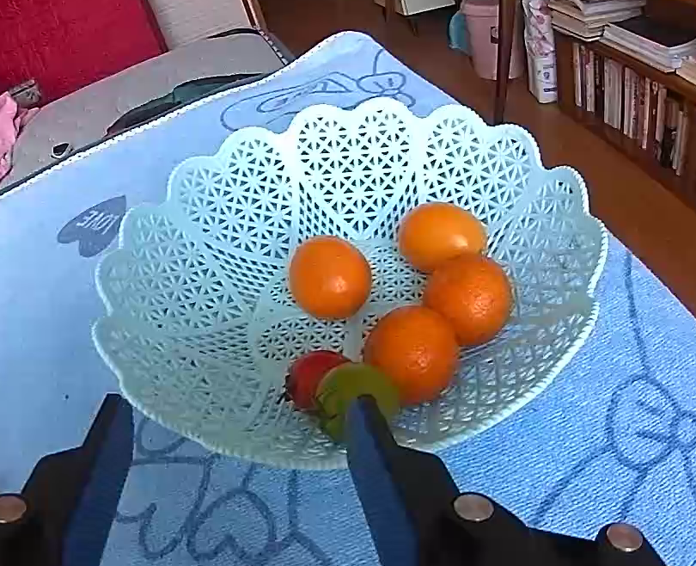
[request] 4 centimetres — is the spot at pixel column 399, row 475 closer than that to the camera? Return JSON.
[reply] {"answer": false}
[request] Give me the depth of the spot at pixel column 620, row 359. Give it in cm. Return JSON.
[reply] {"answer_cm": 20.6}
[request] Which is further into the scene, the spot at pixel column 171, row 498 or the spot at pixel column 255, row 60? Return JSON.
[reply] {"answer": "spot at pixel column 255, row 60"}
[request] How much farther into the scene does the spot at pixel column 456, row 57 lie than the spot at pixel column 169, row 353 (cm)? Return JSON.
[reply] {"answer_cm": 208.0}
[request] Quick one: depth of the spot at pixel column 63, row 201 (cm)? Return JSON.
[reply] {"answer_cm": 41.3}
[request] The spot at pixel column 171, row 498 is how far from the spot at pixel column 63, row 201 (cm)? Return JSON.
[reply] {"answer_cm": 32.3}
